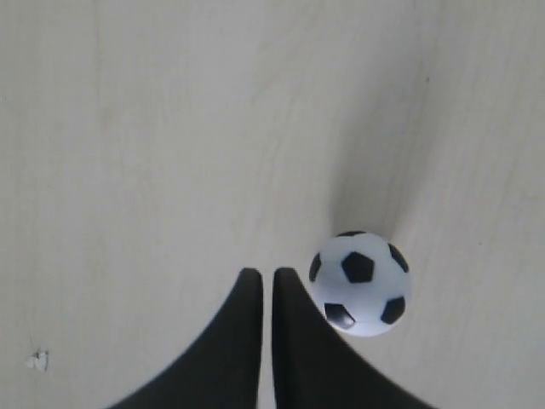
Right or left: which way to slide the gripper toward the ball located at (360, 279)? right
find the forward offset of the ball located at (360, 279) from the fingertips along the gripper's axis 1.5 centimeters
